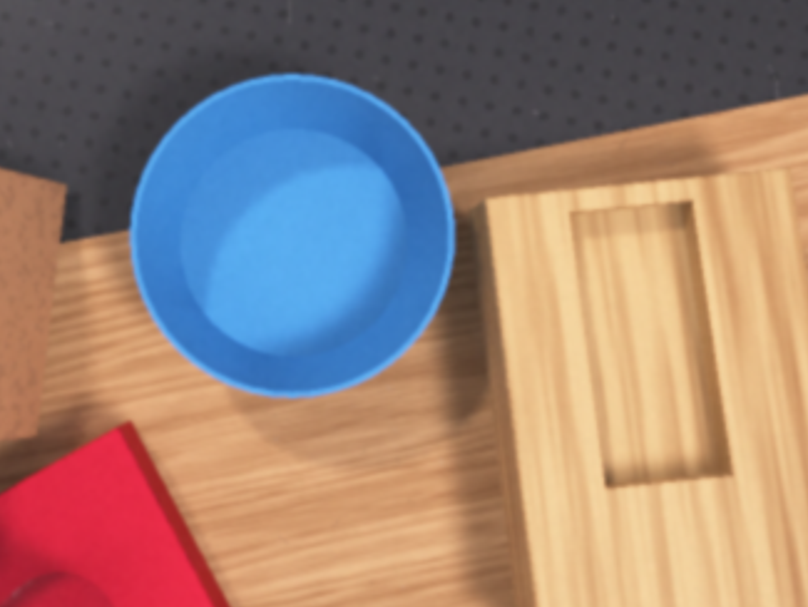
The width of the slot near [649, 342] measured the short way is 1.3 inches.
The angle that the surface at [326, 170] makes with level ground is 0 degrees.
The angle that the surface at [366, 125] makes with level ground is 72 degrees.
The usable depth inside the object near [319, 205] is 1.1 inches.
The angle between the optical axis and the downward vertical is 5 degrees.
